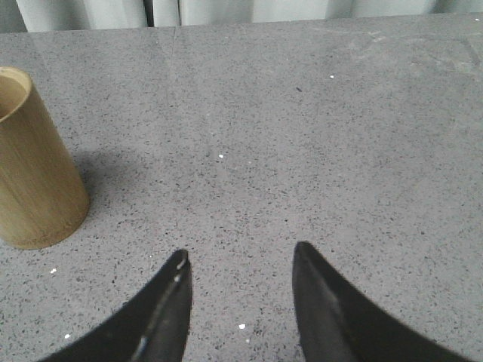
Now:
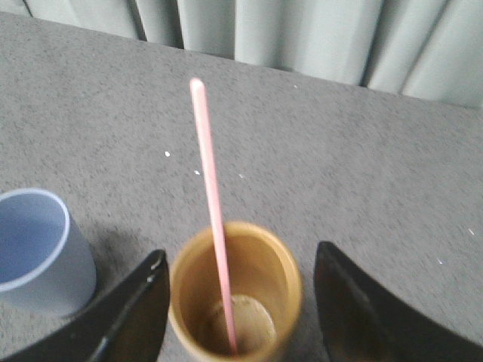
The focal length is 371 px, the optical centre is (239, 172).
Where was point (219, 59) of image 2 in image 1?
[10, 33]
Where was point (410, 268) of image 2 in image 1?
[195, 127]
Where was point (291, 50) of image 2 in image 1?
[78, 11]
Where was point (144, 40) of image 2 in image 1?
out of view
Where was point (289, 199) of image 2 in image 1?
[88, 111]
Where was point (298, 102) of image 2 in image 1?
[91, 46]
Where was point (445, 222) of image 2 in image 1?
[221, 92]
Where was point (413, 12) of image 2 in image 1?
out of view
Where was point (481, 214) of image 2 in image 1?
[247, 82]
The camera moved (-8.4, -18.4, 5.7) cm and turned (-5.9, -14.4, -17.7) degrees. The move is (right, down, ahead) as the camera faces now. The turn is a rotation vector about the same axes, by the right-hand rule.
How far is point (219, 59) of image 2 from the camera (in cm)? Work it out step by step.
Same point in image 1: (10, 33)
Lens distortion: small
With the camera's turn undone = (10, 33) rotated by (5.9, 14.4, 17.7) degrees = (168, -43)
Parallax in y = -43 - 59 = -102 px
Pixels from centre = -43 - 172 = -215 px
Depth = (focal length · move down - pixels from centre · move ahead) / parallax = (371 · (-18.4) - (-215) · 5.7) / (-102) = (-6826.4 - (-1225.5)) / (-102) = -5600.9 / (-102) = 54.9 cm
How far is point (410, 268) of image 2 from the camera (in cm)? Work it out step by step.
Same point in image 1: (195, 127)
Lens distortion: small
With the camera's turn undone = (195, 127) rotated by (5.9, 14.4, 17.7) degrees = (310, 91)
Parallax in y = 91 - 268 = -177 px
Pixels from centre = 91 - 172 = -81 px
Depth = (focal length · move down - pixels from centre · move ahead) / parallax = (371 · (-18.4) - (-81) · 5.7) / (-177) = (-6826.4 - (-461.7)) / (-177) = -6364.7 / (-177) = 36.0 cm
